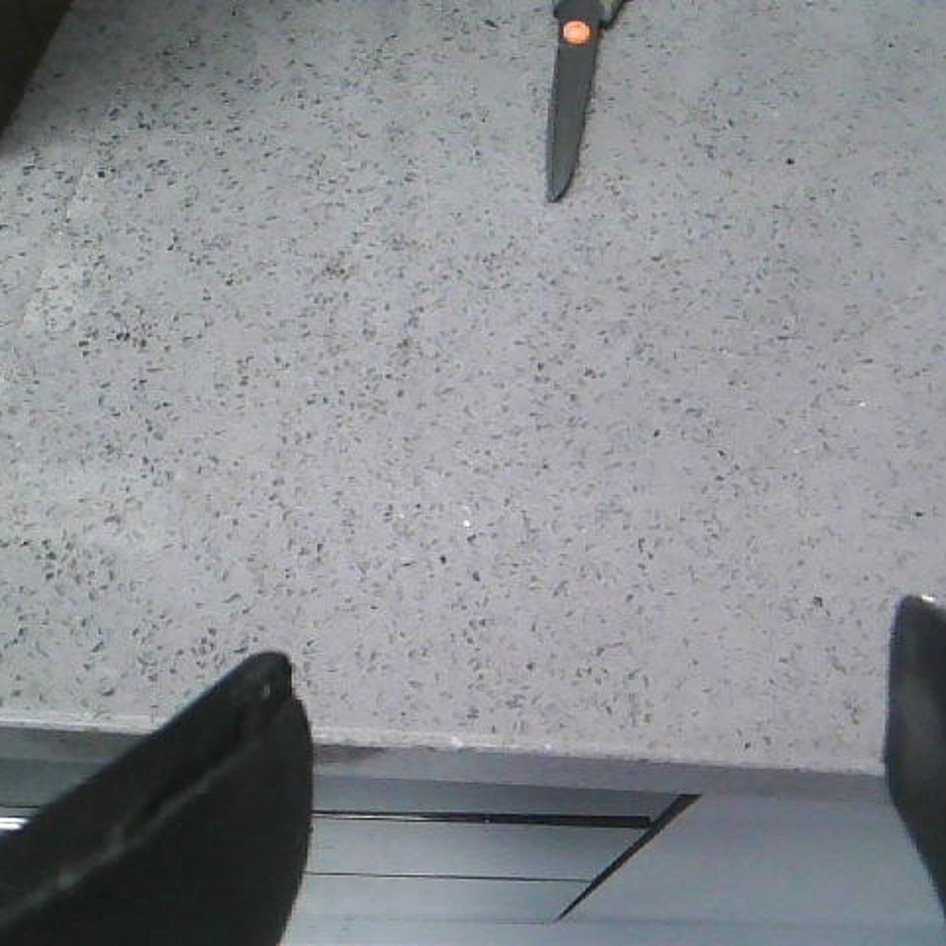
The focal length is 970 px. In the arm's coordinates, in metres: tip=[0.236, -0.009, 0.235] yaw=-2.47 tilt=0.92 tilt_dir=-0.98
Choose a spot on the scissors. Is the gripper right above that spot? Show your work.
Scissors: at (576, 93)
Spot straight below the gripper: (552, 885)
Error right in the image ≈ 0.005 m
Error up in the image ≈ 0.267 m
Image right, in the arm's axes = (cos(yaw), sin(yaw)) = (cos(-2.47), sin(-2.47)) = (-0.783, -0.622)
Image up, in the arm's axes = (-sin(yaw), cos(yaw)) = (0.622, -0.783)
Move = error right * image right + error up * image up = 0.005 * (-0.783, -0.622) + 0.267 * (0.622, -0.783) = (0.162, -0.212) m
New position = tip + move = (0.236, -0.009) + (0.162, -0.212) = (0.398, -0.221) m
Length of the move = sqrt(0.162^2 + (-0.212)^2) = 0.267 m
Lined up (within 0.02 m)? 0.267 >= 0.02, so no
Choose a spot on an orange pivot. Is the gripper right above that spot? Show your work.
Orange pivot: at (576, 34)
Spot straight below the gripper: (552, 885)
Error right in the image ≈ 0.005 m
Error up in the image ≈ 0.295 m
Image right, in the arm's axes = (cos(yaw), sin(yaw)) = (cos(-2.47), sin(-2.47)) = (-0.783, -0.622)
Image up, in the arm's axes = (-sin(yaw), cos(yaw)) = (0.622, -0.783)
Move = error right * image right + error up * image up = 0.005 * (-0.783, -0.622) + 0.295 * (0.622, -0.783) = (0.180, -0.234) m
New position = tip + move = (0.236, -0.009) + (0.180, -0.234) = (0.416, -0.243) m
Length of the move = sqrt(0.180^2 + (-0.234)^2) = 0.295 m
Lined up (within 0.02 m)? 0.295 >= 0.02, so no
